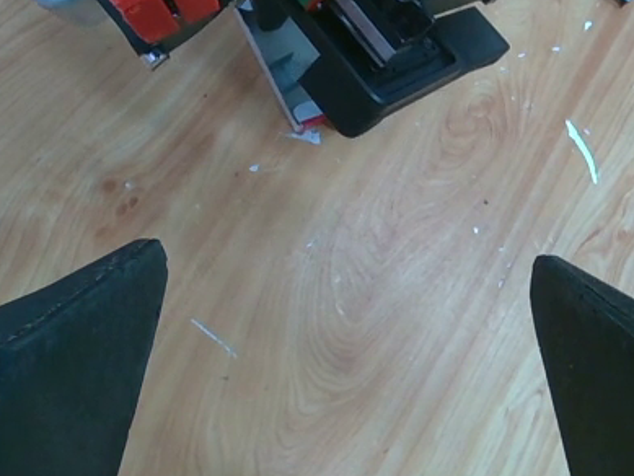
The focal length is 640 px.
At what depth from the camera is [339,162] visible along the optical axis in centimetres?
27.9

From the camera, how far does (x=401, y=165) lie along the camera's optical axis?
285 millimetres

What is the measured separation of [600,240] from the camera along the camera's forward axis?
0.298 metres

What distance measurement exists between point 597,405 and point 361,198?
0.178m

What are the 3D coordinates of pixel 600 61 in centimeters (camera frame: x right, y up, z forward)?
(14.8, 9.2, 31.8)

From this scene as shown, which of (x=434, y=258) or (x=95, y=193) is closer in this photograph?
(x=95, y=193)

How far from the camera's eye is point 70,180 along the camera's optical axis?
25.5 cm

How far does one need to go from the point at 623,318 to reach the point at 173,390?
18.6 centimetres

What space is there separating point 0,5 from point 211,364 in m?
0.171

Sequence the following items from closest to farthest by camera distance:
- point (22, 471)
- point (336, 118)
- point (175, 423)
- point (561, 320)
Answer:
point (22, 471)
point (561, 320)
point (336, 118)
point (175, 423)

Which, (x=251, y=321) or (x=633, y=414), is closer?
(x=633, y=414)

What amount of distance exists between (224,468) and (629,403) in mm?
182

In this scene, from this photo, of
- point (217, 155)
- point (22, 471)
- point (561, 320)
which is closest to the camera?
point (22, 471)

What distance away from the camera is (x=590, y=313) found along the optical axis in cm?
11.0

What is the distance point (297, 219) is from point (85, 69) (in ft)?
0.355

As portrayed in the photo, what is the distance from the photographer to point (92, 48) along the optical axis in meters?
0.266

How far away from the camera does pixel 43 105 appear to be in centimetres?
25.8

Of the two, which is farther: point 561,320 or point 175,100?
point 175,100

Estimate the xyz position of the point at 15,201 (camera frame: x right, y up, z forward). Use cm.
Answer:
(-11.6, 1.4, 24.9)

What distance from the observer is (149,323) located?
5.68 inches

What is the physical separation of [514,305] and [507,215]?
0.134ft

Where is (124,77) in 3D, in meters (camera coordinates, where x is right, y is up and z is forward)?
(-0.081, 0.068, 0.266)

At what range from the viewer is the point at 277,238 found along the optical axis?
0.267 metres
